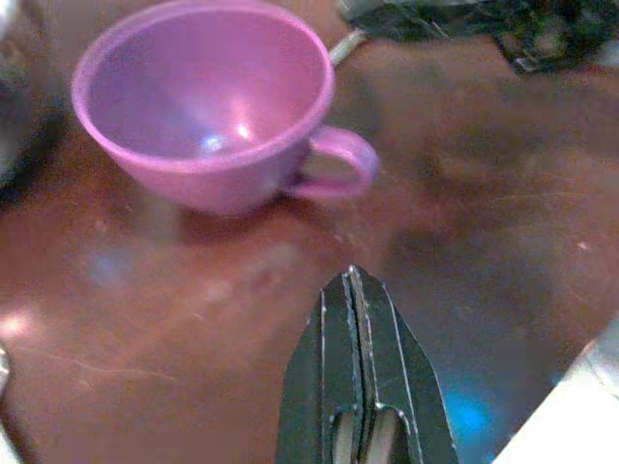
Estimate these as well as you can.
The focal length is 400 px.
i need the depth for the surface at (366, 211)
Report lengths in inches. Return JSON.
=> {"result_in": 8.0}
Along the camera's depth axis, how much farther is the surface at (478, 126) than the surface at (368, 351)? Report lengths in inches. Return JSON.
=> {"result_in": 6.2}
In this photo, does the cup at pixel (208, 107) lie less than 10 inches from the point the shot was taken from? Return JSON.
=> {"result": true}
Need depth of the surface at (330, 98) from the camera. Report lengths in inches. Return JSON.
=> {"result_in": 6.1}
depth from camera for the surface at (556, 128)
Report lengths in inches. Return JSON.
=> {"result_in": 9.2}
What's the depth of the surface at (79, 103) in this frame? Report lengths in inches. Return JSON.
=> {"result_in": 5.8}
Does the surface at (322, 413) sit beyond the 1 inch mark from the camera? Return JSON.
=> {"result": true}
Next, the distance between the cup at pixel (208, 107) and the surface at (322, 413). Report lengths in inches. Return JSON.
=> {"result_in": 7.1}
